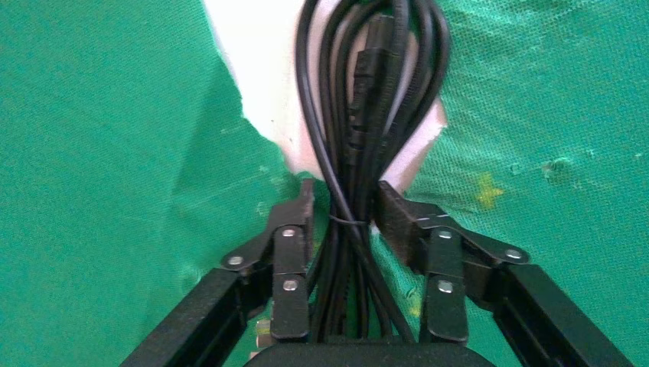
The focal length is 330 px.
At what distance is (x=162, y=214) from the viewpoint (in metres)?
0.19

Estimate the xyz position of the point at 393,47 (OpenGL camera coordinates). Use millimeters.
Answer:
(27, 56, -133)

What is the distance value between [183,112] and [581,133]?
0.18 meters

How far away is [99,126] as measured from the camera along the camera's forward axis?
0.593 feet

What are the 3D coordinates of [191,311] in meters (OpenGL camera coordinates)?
(-0.036, -0.034, -0.090)

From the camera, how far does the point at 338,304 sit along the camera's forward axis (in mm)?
153

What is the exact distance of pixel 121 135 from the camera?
7.05 inches

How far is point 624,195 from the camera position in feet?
0.47

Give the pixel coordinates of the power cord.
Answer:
(368, 92)

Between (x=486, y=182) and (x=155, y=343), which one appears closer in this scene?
(x=155, y=343)

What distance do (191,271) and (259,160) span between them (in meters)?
0.08

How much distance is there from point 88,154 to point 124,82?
0.05 metres

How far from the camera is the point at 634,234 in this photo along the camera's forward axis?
145 millimetres

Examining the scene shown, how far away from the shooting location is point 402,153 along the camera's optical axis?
0.523 ft

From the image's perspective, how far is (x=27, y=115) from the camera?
0.621 feet

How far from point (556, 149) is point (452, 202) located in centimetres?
4.8

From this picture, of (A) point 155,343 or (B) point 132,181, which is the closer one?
(A) point 155,343

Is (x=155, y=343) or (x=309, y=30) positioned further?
(x=309, y=30)
